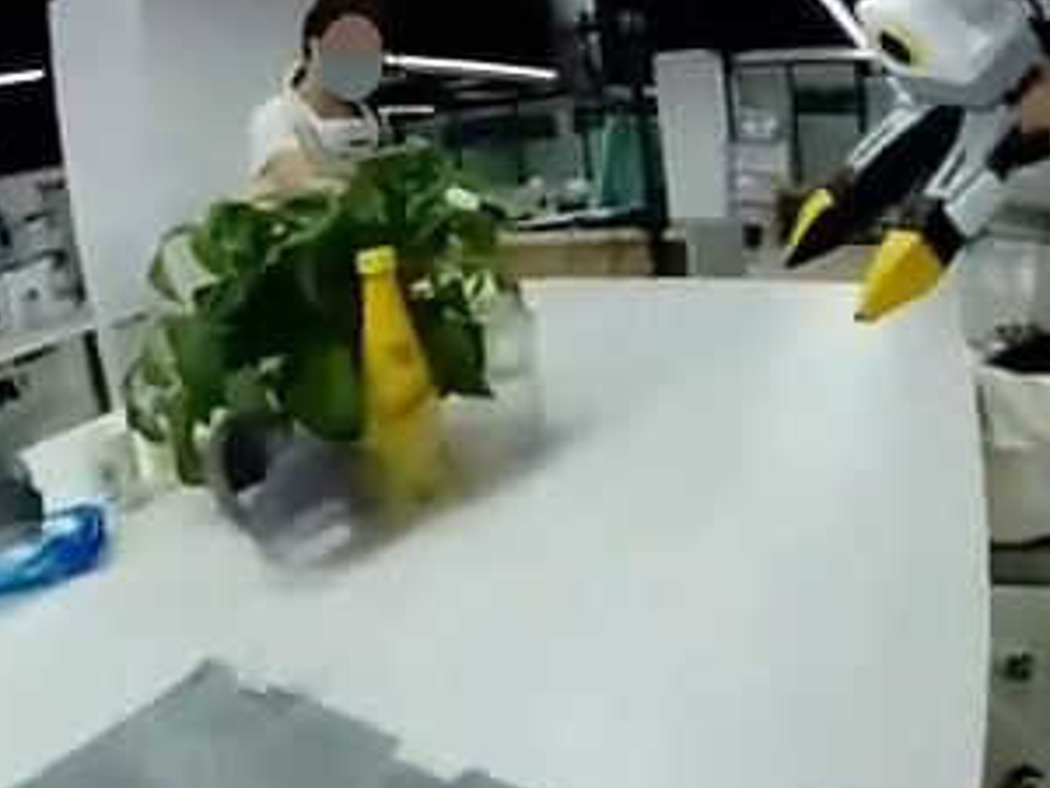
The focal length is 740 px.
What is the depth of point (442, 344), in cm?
60.9
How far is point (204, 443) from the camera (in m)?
0.623
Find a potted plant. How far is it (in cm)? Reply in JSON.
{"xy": [260, 344], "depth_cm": 58.0}
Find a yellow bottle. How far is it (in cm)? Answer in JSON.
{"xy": [400, 443], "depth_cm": 58.8}
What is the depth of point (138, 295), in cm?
310.4
